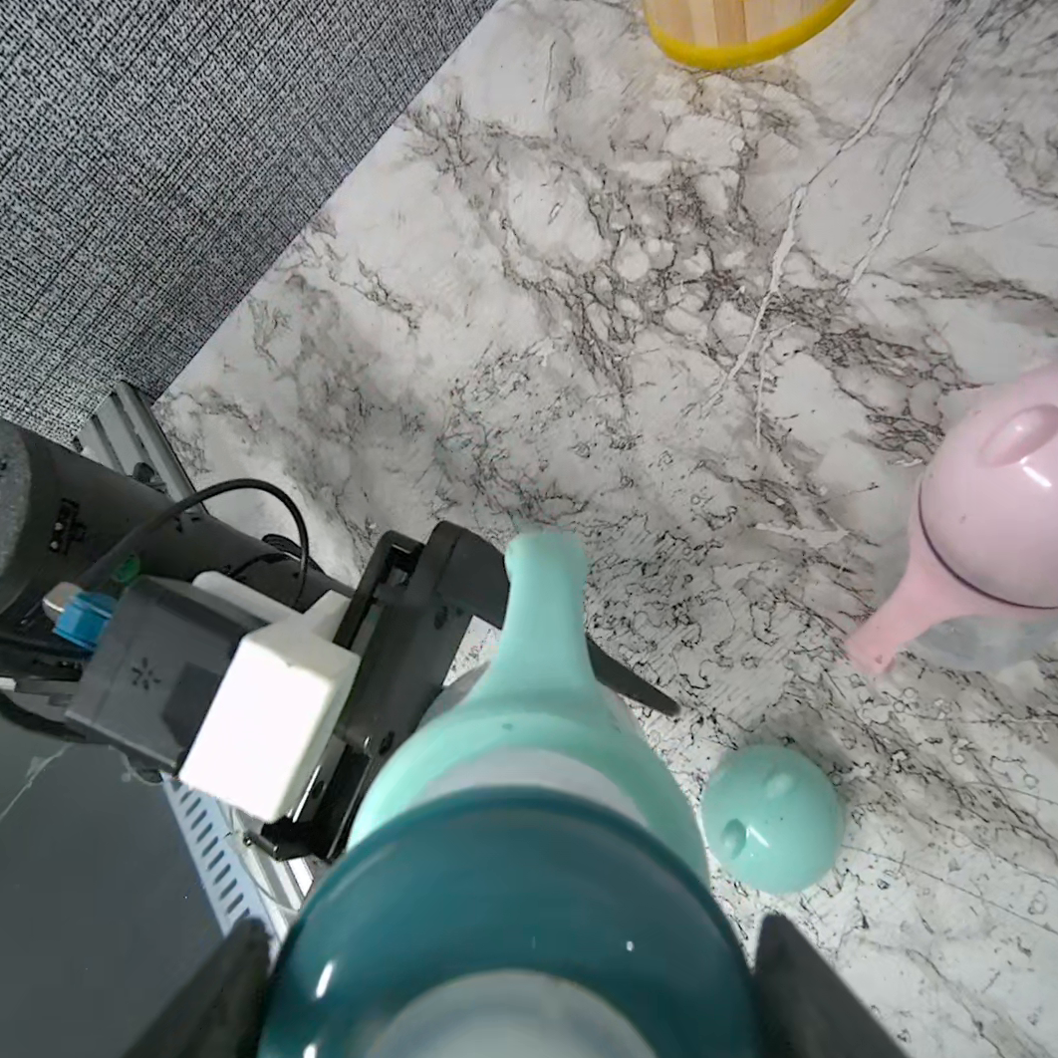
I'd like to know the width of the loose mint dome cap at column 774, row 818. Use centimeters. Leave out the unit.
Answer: 6.8
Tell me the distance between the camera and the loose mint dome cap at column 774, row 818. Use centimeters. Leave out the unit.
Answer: 31.2
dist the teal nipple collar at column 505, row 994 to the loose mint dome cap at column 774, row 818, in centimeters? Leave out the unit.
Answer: 27.4
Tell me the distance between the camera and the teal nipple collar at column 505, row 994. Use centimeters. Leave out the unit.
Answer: 7.5
